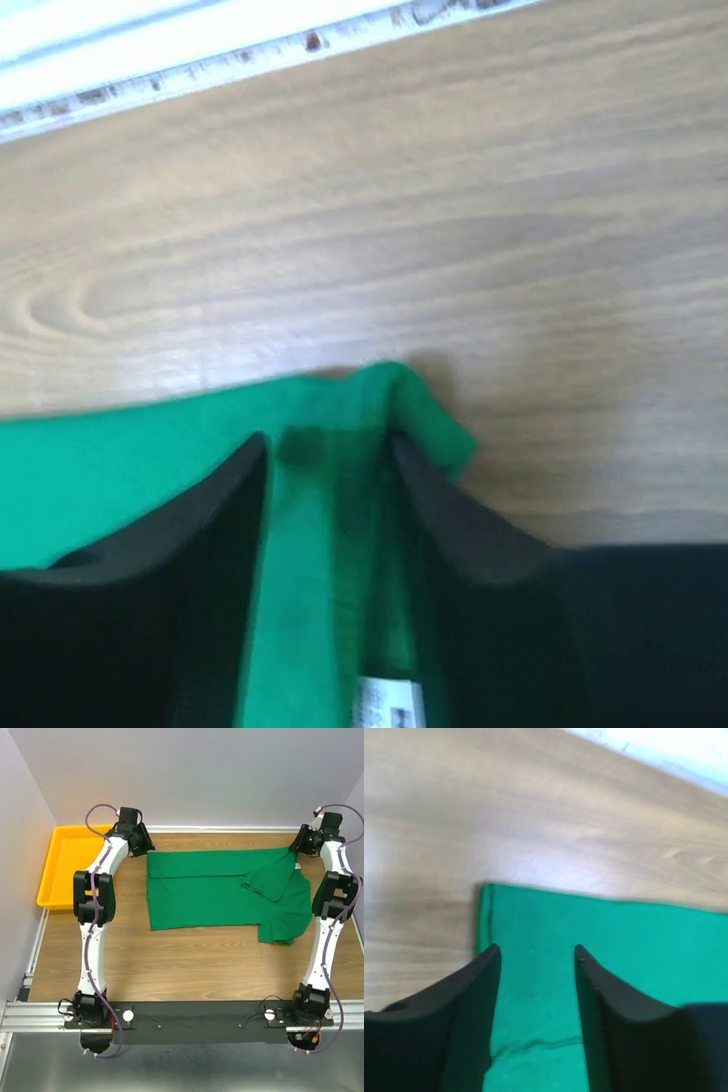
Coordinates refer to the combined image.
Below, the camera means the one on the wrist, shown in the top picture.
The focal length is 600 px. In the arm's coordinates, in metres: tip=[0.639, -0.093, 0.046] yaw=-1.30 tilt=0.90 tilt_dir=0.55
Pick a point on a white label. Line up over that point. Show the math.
White label: pixel (384, 701)
Spot straight below the gripper: (341, 440)
Gap right in the picture ≈ 0.009 m
Gap up in the picture ≈ -0.072 m
Picture right, in the arm's axes = (cos(yaw), sin(yaw)) = (cos(-1.30), sin(-1.30)) = (0.267, -0.964)
Picture up, in the arm's axes = (-sin(yaw), cos(yaw)) = (0.964, 0.267)
Move = gap right × picture right + gap up × picture up = 0.009 × (0.267, -0.964) + (-0.072) × (0.964, 0.267) = (-0.067, -0.028) m
Target = tip + move = (0.639, -0.093) + (-0.067, -0.028) = (0.572, -0.121) m
Distance to move = √((-0.067)² + (-0.028)²) = 0.073 m
Already lined up (within 0.02 m)? 0.073 ≥ 0.02, so no
